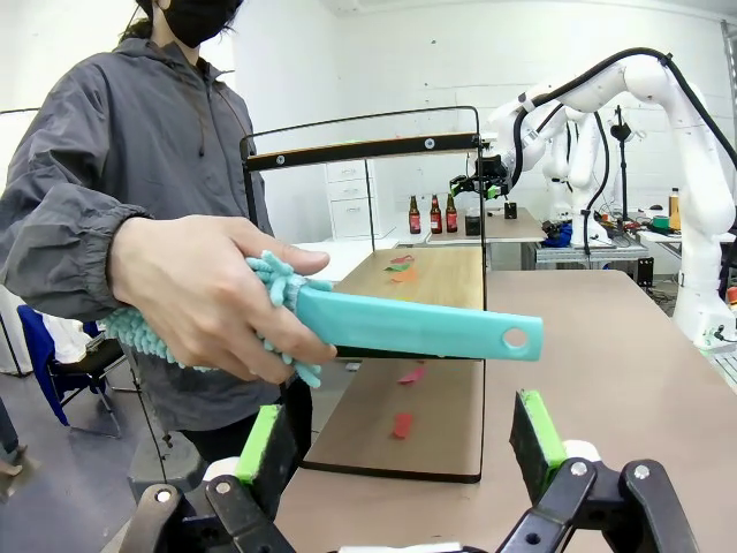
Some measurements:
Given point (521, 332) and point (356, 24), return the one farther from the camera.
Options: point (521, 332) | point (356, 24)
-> point (356, 24)
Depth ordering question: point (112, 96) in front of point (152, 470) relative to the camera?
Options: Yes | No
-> Yes
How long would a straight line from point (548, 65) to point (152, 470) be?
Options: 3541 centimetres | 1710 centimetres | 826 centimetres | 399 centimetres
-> 399 centimetres
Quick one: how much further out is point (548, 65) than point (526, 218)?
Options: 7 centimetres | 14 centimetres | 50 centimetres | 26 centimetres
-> 50 centimetres
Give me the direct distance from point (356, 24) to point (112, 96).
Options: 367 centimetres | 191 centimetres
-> 367 centimetres
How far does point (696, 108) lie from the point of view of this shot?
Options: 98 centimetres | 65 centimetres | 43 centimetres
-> 65 centimetres
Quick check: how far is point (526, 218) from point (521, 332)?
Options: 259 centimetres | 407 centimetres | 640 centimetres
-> 259 centimetres
